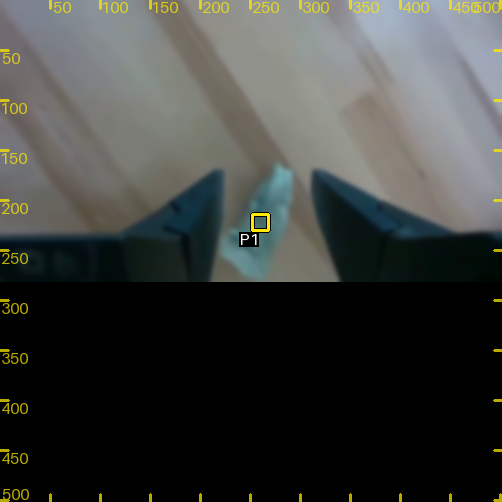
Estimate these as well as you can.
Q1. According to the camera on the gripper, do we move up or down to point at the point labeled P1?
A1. Down.

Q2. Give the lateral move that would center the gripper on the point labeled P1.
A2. 0.2 in left.

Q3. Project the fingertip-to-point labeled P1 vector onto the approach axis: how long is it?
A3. Roughly 0.4 in.

